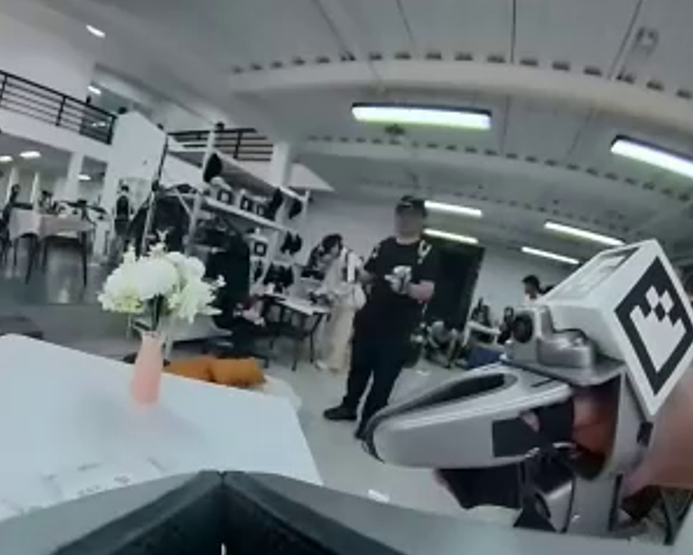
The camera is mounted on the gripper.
pixel (316, 117) depth beyond pixel (225, 211):
0.97 m
pixel (45, 423) minus pixel (17, 455) depth:
0.09 m
camera-to-pixel (397, 66) distance:
2.86 m
camera-to-pixel (528, 439) distance:
0.17 m
